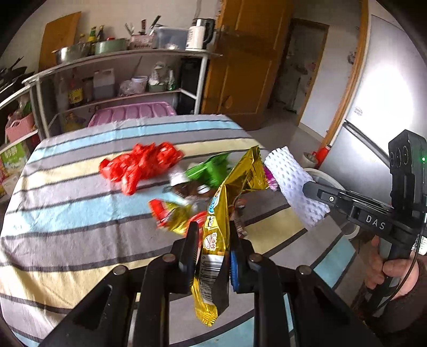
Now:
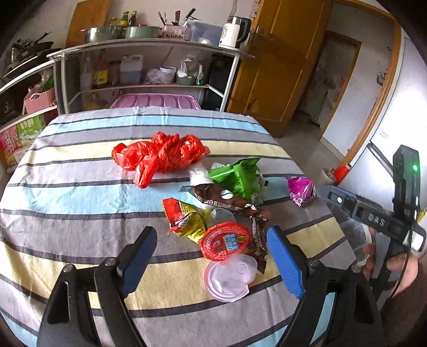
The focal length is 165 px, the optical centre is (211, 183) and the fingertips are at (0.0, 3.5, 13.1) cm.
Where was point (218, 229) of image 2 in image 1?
[198, 218]
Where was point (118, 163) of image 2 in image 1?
[105, 176]
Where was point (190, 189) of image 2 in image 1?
[171, 189]
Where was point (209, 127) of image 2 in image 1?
[183, 132]
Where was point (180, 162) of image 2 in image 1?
[159, 167]
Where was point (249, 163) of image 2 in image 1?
[220, 159]
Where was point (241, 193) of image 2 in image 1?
[216, 186]
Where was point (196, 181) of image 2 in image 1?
[175, 182]
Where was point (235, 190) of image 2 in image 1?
[211, 184]
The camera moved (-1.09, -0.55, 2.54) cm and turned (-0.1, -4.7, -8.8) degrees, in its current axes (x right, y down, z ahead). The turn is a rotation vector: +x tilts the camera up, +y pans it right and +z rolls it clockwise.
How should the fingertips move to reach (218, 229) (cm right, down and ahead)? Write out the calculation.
Same point in image 1: (198, 218)
Lens distortion: small
Corrected for the turn = (198, 218) rotated by (0.1, 4.7, 8.8) degrees = (206, 216)
Shift in y = 216 - 229 = -13 px
Pixels from centre = 216 - 183 = 33 px
Depth = (focal length × move down - pixels from centre × move ahead) / shift = (165 × (-0.55) - 33 × 2.54) / (-13) = (-90.75 - 83.82) / (-13) = -174.57 / (-13) = 13.4 cm
Right of the camera = (x - centre x) × depth / focal length = (218 - 211) × 13.4 / 165 = 0.6 cm
Down from the camera = (y - centre y) × depth / focal length = (229 - 183) × 13.4 / 165 = 3.7 cm
Offset = (right, down, depth) - fingertips = (0.6, 3.7, 13.4) - (0.0, 3.5, 13.1) = (0.6, 0.2, 0.3) cm
Is that point where the fingertips would close? yes
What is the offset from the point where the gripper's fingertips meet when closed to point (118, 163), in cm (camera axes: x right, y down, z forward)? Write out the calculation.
Same point in image 1: (105, 176)
Lens distortion: too large to triangulate
Depth ≈ 18.9 cm
Right of the camera ≈ -12.1 cm
Down from the camera ≈ -2.7 cm
Offset = (right, down, depth) - fingertips = (-12.1, -2.7, 18.9) - (0.0, 3.5, 13.1) = (-12.1, -6.2, 5.8) cm
Is that point where the fingertips would close? no
